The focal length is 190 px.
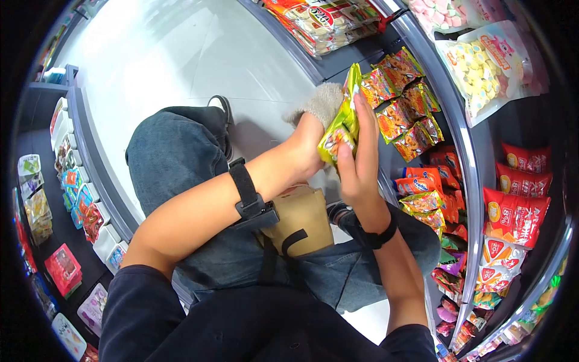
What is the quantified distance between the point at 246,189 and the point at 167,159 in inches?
4.61

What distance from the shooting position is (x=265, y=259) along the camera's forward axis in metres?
0.410

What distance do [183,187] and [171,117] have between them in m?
0.107

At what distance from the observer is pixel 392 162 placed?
66.5cm

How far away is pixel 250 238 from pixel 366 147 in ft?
1.006

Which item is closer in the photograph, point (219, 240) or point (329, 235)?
point (219, 240)

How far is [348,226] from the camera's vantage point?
347 mm

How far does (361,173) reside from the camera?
24.0 cm

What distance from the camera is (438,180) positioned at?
0.518 meters

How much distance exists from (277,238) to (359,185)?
332 mm

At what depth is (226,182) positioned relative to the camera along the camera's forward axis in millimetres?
213

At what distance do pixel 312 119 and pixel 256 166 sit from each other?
0.291ft

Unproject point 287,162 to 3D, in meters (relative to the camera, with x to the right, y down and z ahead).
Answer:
(-0.008, -0.022, 0.218)

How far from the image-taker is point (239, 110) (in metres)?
0.719

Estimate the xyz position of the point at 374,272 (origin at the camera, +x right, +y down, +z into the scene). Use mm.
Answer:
(179, 205, 353)

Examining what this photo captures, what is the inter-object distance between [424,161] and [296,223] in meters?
0.624

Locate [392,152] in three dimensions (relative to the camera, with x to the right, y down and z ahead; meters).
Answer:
(0.384, -0.115, 0.653)

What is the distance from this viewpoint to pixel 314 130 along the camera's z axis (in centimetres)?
21.4

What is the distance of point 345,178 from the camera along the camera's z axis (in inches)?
9.37

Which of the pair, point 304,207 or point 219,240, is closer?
point 219,240
